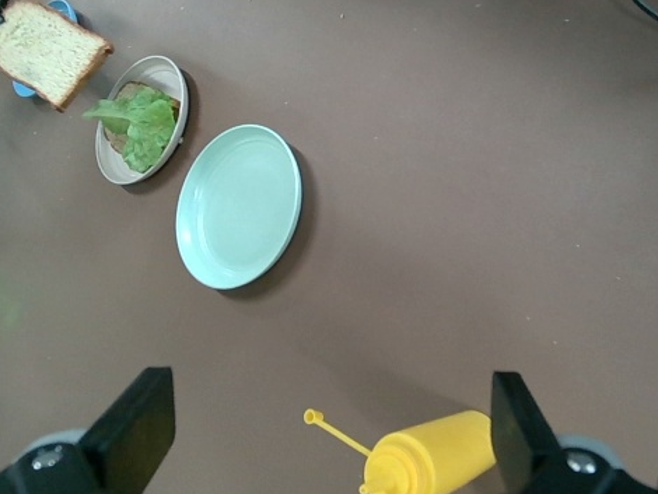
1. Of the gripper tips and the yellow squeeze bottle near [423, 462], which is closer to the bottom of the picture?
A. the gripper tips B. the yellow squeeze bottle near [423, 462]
B
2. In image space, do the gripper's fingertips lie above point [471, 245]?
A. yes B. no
B
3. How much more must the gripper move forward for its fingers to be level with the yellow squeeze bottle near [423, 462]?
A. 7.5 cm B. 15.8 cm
B
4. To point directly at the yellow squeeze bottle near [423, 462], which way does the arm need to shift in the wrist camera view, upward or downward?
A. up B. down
B
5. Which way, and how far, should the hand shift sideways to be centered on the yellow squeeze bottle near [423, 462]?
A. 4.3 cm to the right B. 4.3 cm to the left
A
